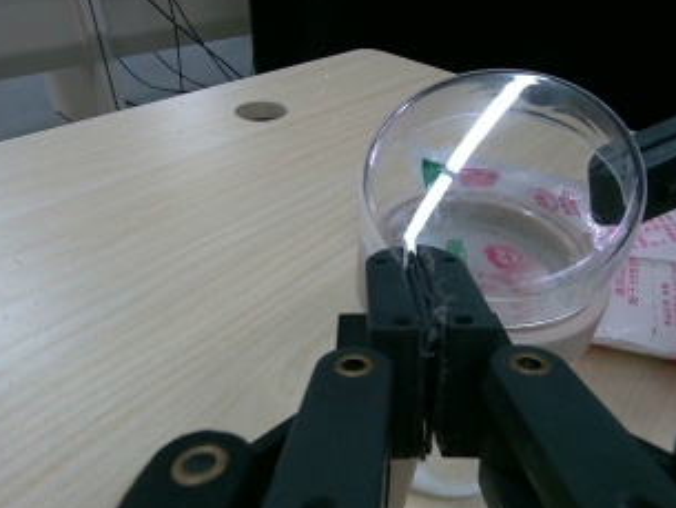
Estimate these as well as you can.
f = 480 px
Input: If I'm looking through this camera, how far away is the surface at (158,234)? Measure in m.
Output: 0.306 m
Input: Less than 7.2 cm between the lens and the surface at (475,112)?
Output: No
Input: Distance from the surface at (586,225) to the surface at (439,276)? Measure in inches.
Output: 2.7 in
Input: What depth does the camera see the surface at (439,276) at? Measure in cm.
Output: 9.5 cm
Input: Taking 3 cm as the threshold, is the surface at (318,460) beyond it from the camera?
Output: Yes
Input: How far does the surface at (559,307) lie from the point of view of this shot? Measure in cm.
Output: 11.0 cm
